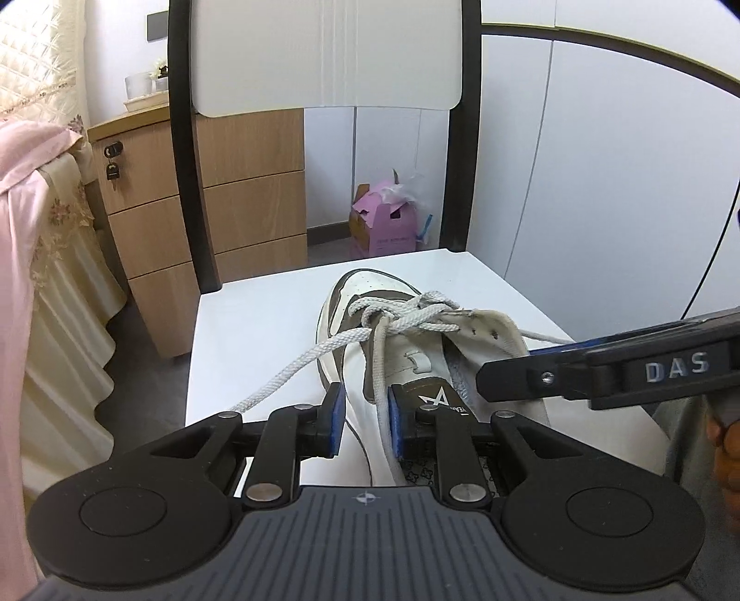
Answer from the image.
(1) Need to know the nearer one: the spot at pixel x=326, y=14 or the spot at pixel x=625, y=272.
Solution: The spot at pixel x=326, y=14
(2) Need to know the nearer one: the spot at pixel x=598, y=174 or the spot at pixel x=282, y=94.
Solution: The spot at pixel x=282, y=94
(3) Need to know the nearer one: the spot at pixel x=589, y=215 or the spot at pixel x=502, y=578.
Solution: The spot at pixel x=502, y=578
